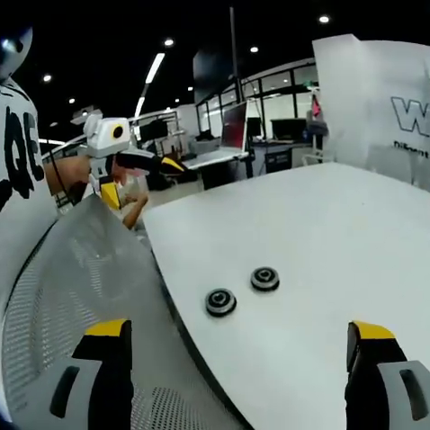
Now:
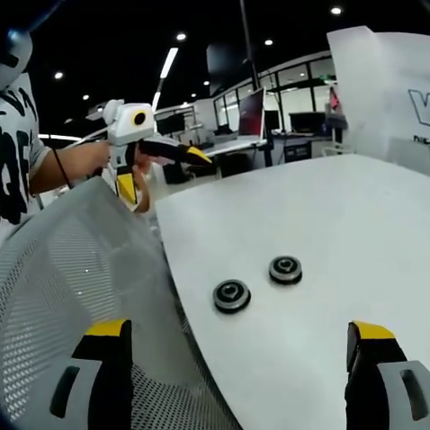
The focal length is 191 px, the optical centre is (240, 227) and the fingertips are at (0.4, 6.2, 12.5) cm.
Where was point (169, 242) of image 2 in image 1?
[160, 252]
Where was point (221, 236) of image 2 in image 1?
[208, 247]
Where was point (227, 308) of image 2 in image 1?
[217, 312]
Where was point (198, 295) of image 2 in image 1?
[191, 302]
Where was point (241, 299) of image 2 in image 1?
[229, 305]
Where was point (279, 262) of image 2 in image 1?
[259, 272]
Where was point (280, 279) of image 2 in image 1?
[260, 287]
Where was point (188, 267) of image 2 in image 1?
[180, 276]
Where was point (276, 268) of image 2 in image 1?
[257, 277]
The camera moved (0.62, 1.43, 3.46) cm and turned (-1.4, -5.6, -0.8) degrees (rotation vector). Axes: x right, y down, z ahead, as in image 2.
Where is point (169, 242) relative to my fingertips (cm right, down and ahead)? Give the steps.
Same point in image 1: (160, 252)
Lens distortion: too large to triangulate
Depth by eye ≈ 34.0 cm
Right of the camera ≈ -13.4 cm
Down from the camera ≈ 2.8 cm
Offset = (right, down, depth) - fingertips = (-13.4, 2.8, 34.0) - (0.4, 6.2, 12.5) = (-13.8, -3.4, 21.5) cm
Would closing now pinch that exact spot? no
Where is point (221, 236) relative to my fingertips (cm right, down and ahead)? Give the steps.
Same point in image 1: (208, 247)
Lens distortion: small
With the camera's turn undone = (208, 247) rotated by (1.4, 5.6, 0.8) degrees = (227, 242)
Shift in x = 227 - 221 = 6 px, too small to triangulate
Depth by eye ≈ 33.4 cm
Right of the camera = (x - centre x) × depth / focal length = (221 - 240) × 33.4 / 191 = -3.3 cm
Down from the camera = (y - centre y) × depth / focal length = (236 - 227) × 33.4 / 191 = 1.6 cm
Offset = (right, down, depth) - fingertips = (-3.3, 1.6, 33.4) - (0.4, 6.2, 12.5) = (-3.7, -4.6, 20.9) cm
Would closing now pinch that exact spot? no
